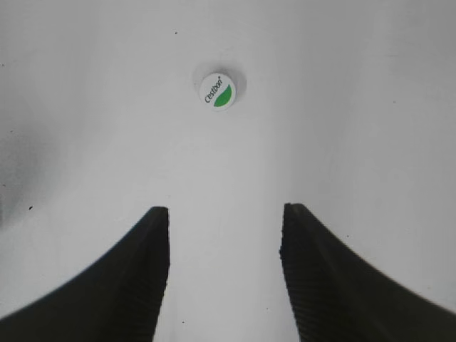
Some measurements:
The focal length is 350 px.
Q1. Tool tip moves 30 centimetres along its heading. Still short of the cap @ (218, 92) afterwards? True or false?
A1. false

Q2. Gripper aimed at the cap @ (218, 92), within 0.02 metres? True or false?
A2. true

